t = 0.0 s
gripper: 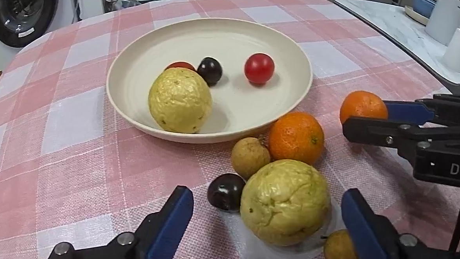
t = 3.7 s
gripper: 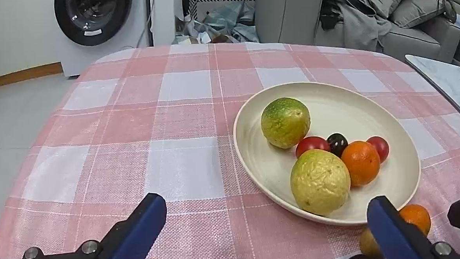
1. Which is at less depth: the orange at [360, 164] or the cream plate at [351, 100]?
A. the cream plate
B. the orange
B
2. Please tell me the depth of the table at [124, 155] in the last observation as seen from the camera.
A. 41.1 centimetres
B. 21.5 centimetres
B
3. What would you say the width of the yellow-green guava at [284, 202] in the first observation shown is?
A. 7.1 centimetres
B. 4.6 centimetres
B
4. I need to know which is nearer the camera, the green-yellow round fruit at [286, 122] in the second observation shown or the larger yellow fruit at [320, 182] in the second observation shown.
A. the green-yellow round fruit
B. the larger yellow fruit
B
